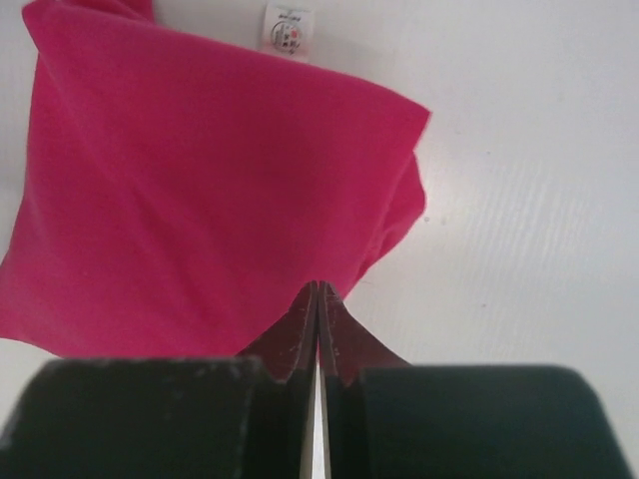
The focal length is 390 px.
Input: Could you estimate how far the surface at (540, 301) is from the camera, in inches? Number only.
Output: 10.3
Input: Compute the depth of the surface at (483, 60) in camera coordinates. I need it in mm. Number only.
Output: 217
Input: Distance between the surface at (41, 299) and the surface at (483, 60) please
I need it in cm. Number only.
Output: 26.2
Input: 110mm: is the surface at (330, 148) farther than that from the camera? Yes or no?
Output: Yes.
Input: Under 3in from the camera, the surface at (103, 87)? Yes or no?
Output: No.
